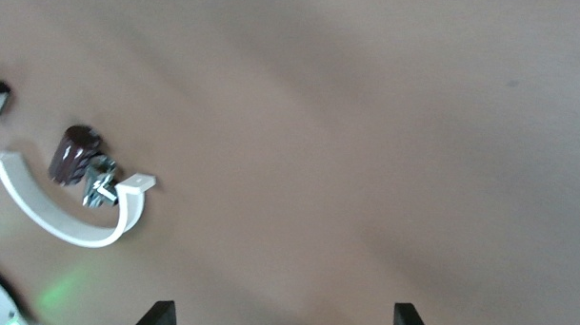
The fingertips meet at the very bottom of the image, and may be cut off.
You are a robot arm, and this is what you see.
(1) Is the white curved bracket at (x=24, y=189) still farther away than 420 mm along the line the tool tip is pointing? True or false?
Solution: false
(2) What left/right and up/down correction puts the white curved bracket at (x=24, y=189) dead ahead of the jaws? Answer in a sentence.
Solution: The move is 298 mm to the left and 35 mm up.
